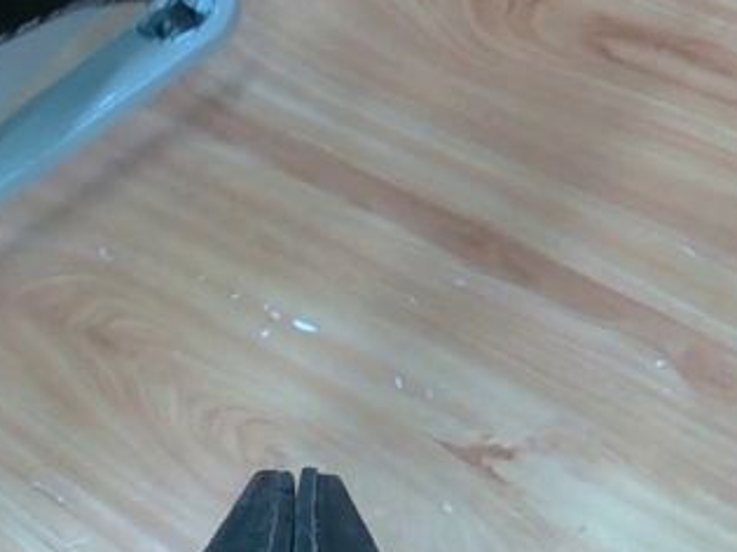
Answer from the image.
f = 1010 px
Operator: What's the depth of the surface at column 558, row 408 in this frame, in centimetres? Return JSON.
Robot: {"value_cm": 32.1}
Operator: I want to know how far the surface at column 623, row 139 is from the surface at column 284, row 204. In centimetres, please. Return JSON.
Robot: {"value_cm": 11.9}
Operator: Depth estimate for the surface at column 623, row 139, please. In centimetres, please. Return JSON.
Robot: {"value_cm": 35.8}
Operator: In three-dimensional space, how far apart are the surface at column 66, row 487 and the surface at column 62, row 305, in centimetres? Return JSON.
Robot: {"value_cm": 6.7}
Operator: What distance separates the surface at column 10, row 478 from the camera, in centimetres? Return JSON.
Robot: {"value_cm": 32.7}
